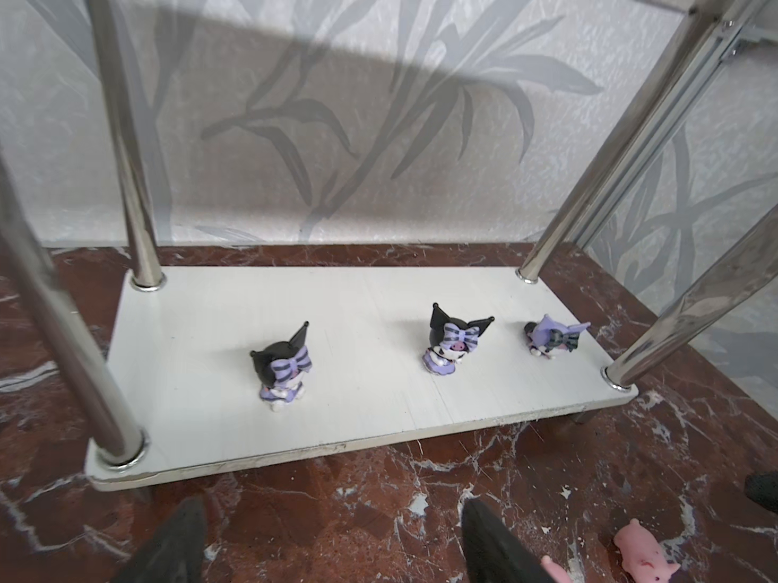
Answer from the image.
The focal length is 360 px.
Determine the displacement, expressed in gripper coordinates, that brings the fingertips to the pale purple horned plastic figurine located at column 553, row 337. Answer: Right 21.5 centimeters, down 8.6 centimeters, forward 24.0 centimeters
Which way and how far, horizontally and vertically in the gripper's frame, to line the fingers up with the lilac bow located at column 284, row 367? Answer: Left 3.4 centimeters, down 5.1 centimeters
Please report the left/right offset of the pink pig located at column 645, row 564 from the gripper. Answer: Right 25.9 centimeters
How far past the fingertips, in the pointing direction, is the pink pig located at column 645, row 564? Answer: 11.5 centimeters
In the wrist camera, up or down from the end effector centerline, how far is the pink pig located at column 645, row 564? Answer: Down 21.9 centimeters
